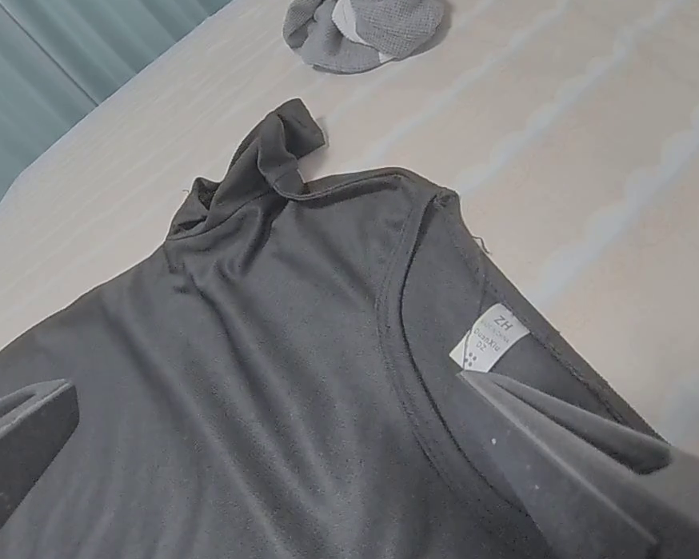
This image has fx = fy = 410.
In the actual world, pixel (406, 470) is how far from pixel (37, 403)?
14 cm
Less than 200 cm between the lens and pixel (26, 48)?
yep
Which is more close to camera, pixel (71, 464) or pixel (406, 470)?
pixel (406, 470)
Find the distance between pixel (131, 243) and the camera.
38 cm
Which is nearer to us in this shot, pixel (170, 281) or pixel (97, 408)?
pixel (97, 408)
